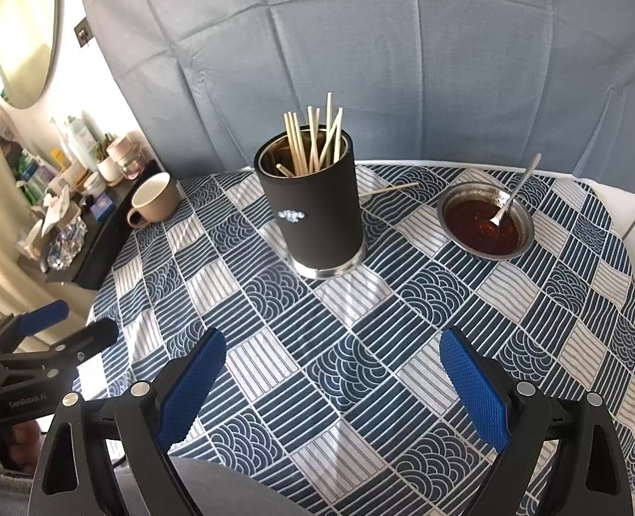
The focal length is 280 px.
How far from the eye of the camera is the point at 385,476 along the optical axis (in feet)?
0.714

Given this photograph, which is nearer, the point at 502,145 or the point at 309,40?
the point at 309,40

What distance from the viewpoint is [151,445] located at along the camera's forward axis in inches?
1.96

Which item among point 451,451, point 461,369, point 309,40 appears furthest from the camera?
point 309,40

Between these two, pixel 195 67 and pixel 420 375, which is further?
pixel 195 67

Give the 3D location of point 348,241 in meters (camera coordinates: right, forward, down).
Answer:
(0.038, 0.347, -0.021)

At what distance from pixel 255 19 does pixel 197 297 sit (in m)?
0.429

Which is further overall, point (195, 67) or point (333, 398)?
point (195, 67)

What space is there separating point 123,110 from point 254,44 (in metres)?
0.368

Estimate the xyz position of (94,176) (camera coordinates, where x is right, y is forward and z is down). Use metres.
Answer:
(-0.571, 0.528, -0.203)

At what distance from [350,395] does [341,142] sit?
278 mm

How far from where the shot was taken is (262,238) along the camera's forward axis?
0.437 meters

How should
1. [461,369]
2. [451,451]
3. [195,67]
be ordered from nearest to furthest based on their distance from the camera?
[461,369]
[451,451]
[195,67]

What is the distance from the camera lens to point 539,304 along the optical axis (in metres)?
0.283

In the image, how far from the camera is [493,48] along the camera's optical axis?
0.844 feet

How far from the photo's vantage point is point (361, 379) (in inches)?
11.34

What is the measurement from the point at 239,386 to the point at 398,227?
0.308 meters

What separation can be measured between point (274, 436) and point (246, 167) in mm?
496

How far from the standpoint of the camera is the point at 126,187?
531 millimetres

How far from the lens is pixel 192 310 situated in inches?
15.06

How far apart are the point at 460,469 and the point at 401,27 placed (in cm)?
54.2

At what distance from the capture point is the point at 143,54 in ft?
1.132

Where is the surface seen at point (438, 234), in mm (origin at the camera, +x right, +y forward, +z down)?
(174, 378, -33)
